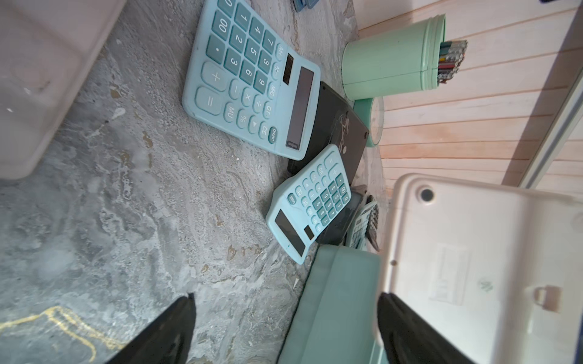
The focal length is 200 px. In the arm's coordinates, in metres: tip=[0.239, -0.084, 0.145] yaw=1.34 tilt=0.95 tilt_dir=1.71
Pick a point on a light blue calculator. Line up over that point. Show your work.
Light blue calculator: pixel (252, 86)
Where the gripper would land: (163, 233)
Offset right in the picture ≈ 0.087 m
Offset up in the picture ≈ 0.125 m
Picture right, in the arm's axes = (cos(yaw), sin(yaw)) = (cos(1.34), sin(1.34)) = (0.229, 0.973)
Picture up, in the arm's axes = (-sin(yaw), cos(yaw)) = (-0.973, 0.229)
Move = offset right × picture right + offset up × picture up = 0.087 × (0.229, 0.973) + 0.125 × (-0.973, 0.229) = (-0.102, 0.113) m
Target = tip + move = (0.239, -0.084) + (-0.102, 0.113) = (0.137, 0.029) m
Distance to move = √((-0.102)² + 0.113²) = 0.152 m
Lined up already (within 0.02 m)? 0.152 ≥ 0.02, so no
